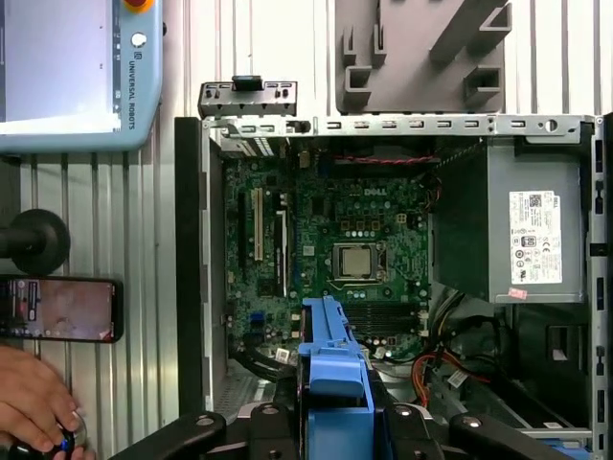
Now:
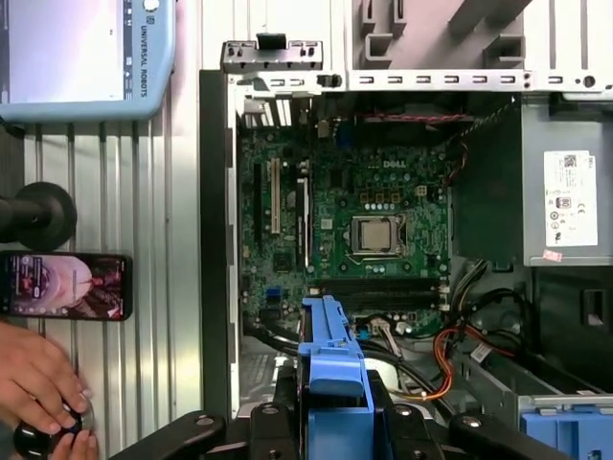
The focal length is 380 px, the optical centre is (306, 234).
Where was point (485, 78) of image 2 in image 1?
[449, 122]
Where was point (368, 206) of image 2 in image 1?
[349, 233]
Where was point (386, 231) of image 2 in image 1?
[367, 258]
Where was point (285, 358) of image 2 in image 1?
[267, 382]
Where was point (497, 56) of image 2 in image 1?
[476, 86]
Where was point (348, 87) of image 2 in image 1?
[316, 132]
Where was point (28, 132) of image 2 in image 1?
[24, 161]
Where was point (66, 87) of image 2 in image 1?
[59, 120]
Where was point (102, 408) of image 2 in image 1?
[95, 426]
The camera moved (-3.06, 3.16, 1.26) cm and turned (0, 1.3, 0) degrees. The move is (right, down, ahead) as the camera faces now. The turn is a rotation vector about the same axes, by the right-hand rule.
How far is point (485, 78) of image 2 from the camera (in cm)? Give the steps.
Match in image 1: (449, 122)
Lens distortion: small
Corrected for the turn = (449, 122) rotated by (0, -1.3, 0) degrees = (439, 123)
Shift in x = 439 - 485 = -46 px
Pixels from centre = 439 - 306 = 133 px
Depth = (focal length · move right - pixels from centre · move ahead) / shift = (380 · (-3.06) - 133 · 1.26) / (-46) = (-1162.8 - 167.58) / (-46) = -1330.38 / (-46) = 28.9 cm
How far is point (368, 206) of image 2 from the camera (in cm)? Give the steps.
Match in image 1: (349, 233)
Lens distortion: small
Corrected for the turn = (349, 233) rotated by (0, -1.3, 0) degrees = (340, 233)
Shift in x = 340 - 368 = -28 px
Pixels from centre = 340 - 306 = 34 px
Depth = (focal length · move right - pixels from centre · move ahead) / shift = (380 · (-3.06) - 34 · 1.26) / (-28) = (-1162.8 - 42.84) / (-28) = -1205.64 / (-28) = 43.1 cm
